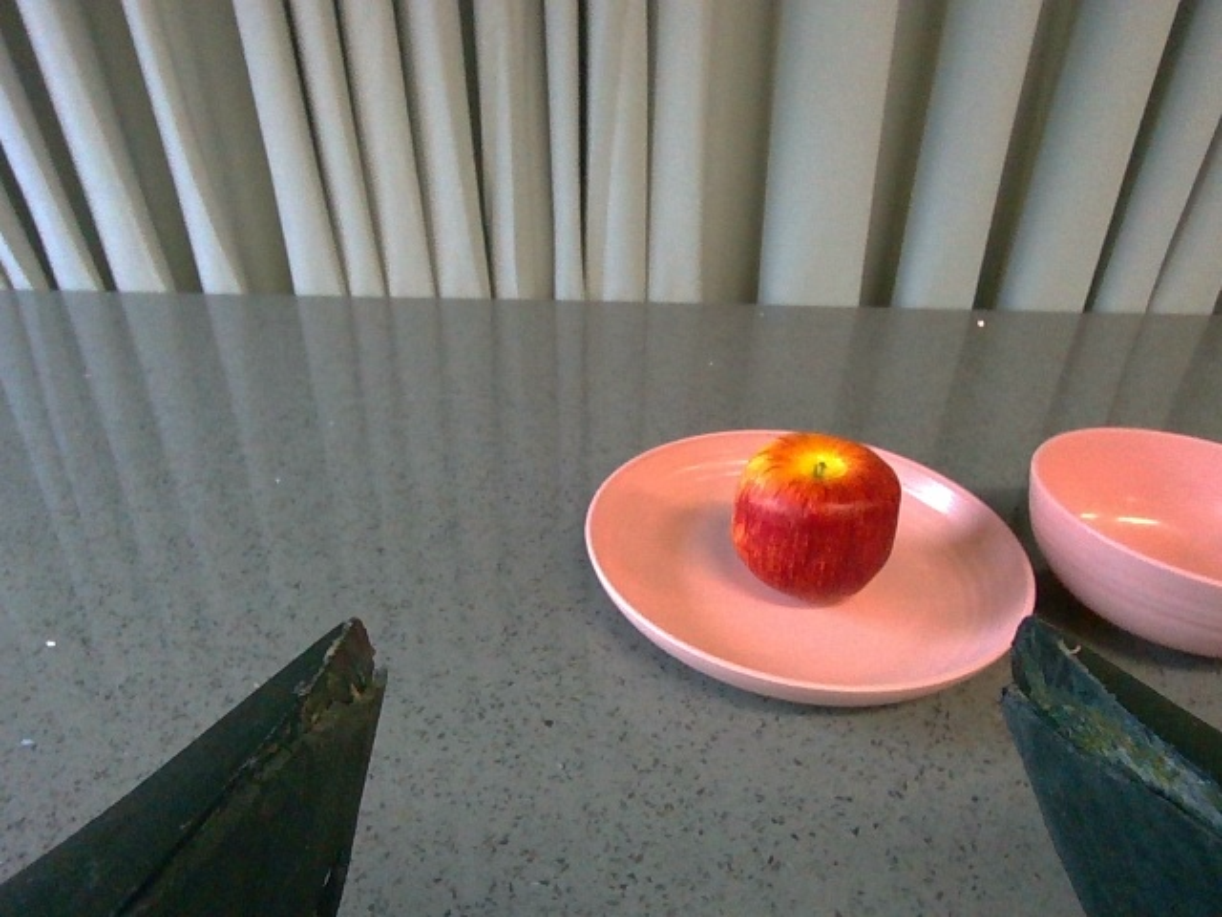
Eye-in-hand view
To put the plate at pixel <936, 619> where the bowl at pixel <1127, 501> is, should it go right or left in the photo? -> right
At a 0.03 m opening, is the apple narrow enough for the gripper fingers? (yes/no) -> No.
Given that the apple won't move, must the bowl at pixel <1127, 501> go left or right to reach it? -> left
